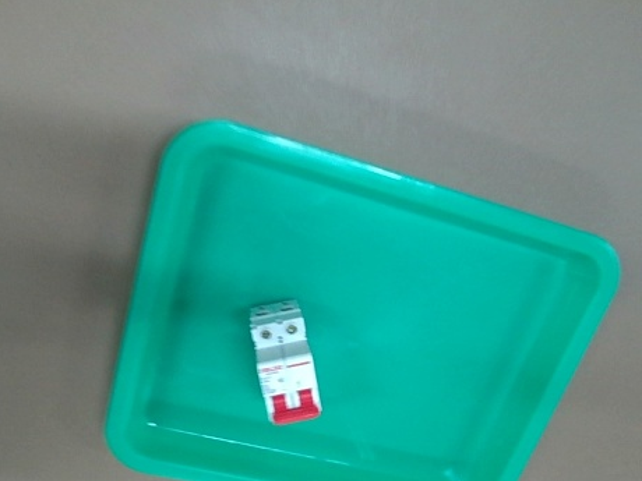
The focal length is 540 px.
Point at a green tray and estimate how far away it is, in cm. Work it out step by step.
Location: (454, 307)
Edge pixels: (136, 282), (555, 406)
Size in pixels = sqrt((555 - 136)^2 + (406 - 282)^2) = 437 px
Actual size ≈ 32.7 cm
Depth = focal length * actual size / size in pixels = 540 * 32.7 / 437 = 40.4 cm
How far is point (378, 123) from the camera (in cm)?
36.1
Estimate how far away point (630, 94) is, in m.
0.369
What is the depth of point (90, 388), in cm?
40.9
